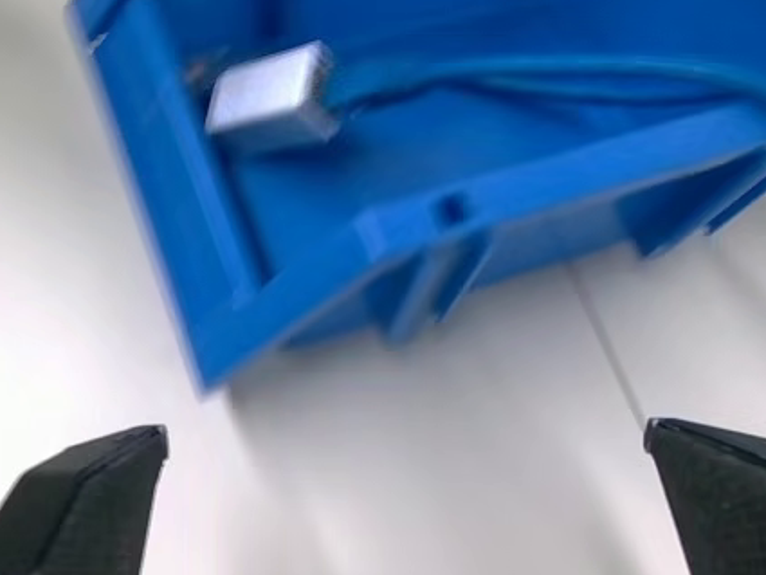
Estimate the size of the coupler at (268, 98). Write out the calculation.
Real span ≈ 2.7 cm
Edge pixels: (263, 56), (276, 151)
Span in pixels = √((276 - 263)² + (151 - 56)²) = 96 px
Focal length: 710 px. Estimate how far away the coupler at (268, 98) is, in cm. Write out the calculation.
Distance = focal length × real span / span in pixels = 710 × 2.7 / 96 = 20.0 cm
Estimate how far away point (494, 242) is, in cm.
15.1
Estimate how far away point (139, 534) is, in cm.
9.0
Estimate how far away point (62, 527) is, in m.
0.069
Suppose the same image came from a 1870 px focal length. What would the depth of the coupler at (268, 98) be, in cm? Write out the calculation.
Distance = focal length × real span / span in pixels = 1870 × 2.7 / 96 = 52.6 cm
